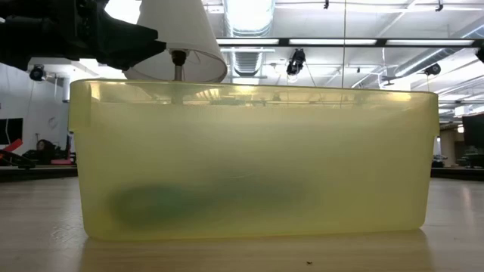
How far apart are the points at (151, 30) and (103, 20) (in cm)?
5.9
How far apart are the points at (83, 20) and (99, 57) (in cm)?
7.9
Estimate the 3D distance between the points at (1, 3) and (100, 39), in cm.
17.4
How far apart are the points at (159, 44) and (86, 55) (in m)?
0.108
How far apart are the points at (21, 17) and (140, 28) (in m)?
0.166
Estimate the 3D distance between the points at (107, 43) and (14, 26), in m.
0.134
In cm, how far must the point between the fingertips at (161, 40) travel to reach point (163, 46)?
2.8
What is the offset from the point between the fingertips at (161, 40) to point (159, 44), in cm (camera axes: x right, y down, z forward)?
-1.1, -0.4, 2.7
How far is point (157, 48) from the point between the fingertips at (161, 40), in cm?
3.2
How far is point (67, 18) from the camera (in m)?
0.279
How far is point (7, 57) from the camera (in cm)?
33.9
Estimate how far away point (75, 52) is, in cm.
35.5
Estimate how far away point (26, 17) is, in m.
0.343
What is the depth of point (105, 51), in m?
0.332
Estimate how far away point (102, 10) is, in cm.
31.7
